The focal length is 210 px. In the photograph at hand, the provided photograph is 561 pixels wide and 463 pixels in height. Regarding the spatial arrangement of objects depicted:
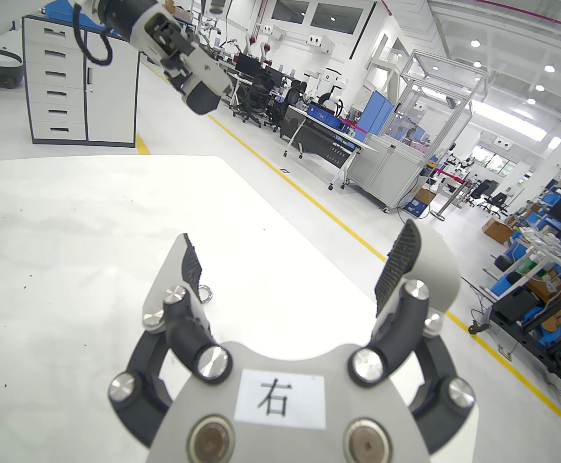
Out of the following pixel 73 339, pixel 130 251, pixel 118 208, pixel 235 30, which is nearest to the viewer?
pixel 73 339

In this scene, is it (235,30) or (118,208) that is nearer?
(118,208)

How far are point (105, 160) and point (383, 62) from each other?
6416 millimetres

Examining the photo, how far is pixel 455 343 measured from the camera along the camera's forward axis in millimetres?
1438

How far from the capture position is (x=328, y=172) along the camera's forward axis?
3.797 m

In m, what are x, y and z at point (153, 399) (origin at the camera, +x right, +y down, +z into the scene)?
(-0.039, 0.056, 0.061)

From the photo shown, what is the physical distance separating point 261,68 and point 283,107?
866 mm

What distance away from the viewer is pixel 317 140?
3506 mm

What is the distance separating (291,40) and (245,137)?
440.2 cm

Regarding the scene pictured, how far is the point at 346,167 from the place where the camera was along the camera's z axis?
3281 mm

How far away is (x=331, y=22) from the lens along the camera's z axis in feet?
17.178

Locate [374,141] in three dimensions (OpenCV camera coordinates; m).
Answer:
(1.471, -1.224, 3.203)

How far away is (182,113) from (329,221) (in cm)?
304.9

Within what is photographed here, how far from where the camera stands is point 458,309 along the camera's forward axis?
176.8cm

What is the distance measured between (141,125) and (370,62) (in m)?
5.389

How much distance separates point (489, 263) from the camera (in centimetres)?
281.6

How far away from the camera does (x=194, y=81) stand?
258mm

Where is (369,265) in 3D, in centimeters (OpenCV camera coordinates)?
(82.6, 40.2, 189.3)

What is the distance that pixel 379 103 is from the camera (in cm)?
355.4

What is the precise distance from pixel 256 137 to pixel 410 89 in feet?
8.278

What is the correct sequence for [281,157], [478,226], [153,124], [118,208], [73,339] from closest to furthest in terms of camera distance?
[73,339]
[118,208]
[153,124]
[281,157]
[478,226]

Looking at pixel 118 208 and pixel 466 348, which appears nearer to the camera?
pixel 118 208
